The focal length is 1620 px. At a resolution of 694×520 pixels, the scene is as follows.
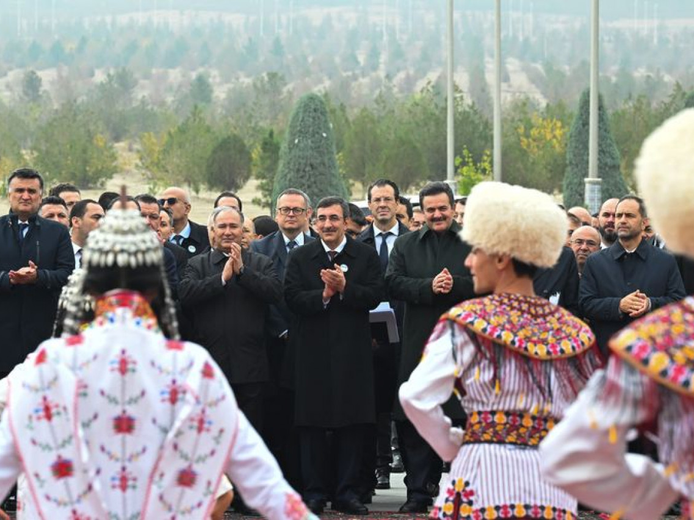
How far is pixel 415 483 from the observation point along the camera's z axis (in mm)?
11504

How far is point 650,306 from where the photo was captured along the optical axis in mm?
11142

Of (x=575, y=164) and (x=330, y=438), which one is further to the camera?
(x=575, y=164)

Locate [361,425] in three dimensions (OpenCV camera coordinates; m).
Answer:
(0.11, 1.20, 11.68)

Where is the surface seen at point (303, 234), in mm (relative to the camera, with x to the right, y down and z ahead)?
(-349, -207, 13013)

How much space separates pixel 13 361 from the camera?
1115 centimetres

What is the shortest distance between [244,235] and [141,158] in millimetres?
61842

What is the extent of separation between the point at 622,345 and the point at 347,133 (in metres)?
62.5

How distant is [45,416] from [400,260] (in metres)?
6.34

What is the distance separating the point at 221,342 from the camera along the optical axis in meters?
11.4

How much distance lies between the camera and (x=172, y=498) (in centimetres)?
527

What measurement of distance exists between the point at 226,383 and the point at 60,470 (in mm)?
613

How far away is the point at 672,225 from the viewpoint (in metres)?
4.60

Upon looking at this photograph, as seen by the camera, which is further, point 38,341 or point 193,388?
point 38,341

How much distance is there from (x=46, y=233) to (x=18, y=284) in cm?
42

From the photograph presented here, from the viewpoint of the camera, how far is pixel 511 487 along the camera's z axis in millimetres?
6345

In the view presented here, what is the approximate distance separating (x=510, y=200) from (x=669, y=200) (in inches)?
74.6

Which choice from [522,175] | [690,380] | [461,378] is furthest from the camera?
[522,175]

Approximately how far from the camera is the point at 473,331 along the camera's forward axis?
632 centimetres

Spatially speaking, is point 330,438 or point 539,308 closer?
point 539,308

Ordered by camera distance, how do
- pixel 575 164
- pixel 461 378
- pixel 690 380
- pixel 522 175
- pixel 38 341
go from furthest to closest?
pixel 522 175 > pixel 575 164 > pixel 38 341 > pixel 461 378 > pixel 690 380

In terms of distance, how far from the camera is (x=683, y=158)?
14.9 feet

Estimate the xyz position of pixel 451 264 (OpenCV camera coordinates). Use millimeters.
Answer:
(729, 34, 11217)
